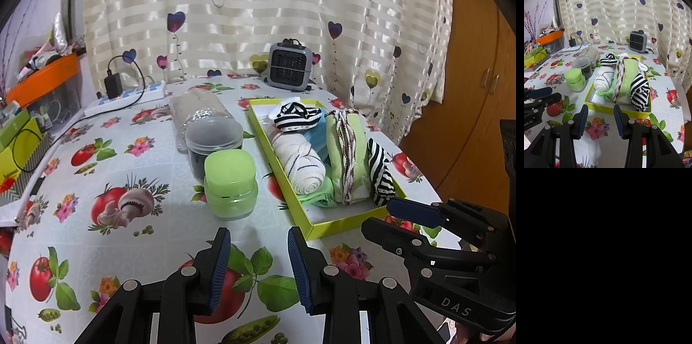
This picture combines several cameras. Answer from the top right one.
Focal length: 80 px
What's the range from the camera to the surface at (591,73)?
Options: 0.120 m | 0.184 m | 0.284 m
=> 0.284 m
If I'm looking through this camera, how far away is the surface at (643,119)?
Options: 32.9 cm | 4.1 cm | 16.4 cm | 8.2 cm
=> 16.4 cm
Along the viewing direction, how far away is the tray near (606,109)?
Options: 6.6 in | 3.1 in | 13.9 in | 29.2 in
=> 6.6 in
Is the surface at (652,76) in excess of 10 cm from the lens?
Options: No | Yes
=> Yes
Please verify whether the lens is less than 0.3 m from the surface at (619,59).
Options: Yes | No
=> Yes
